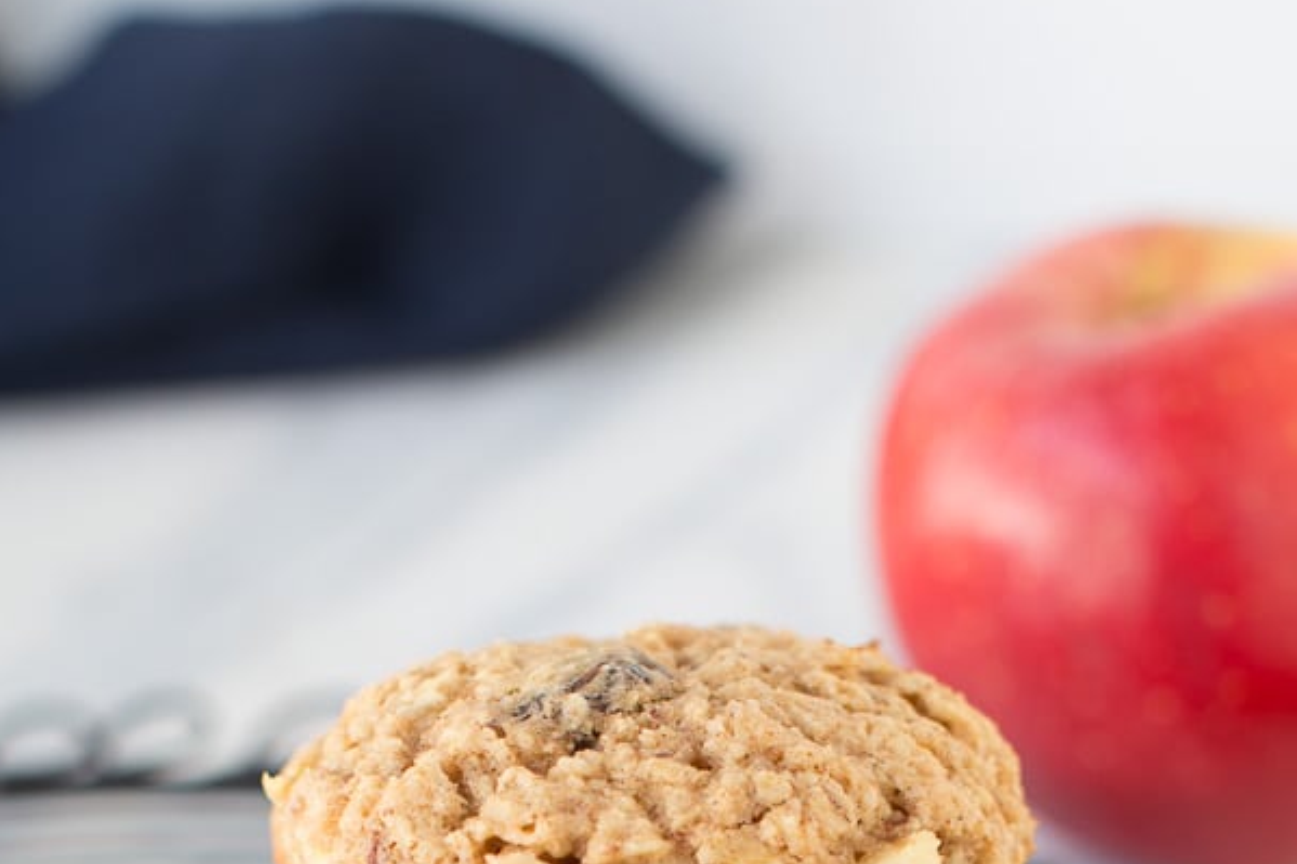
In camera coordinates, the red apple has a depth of 42.9 cm.
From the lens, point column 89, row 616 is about 54.7 cm away.
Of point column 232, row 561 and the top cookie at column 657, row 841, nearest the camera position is the top cookie at column 657, row 841.
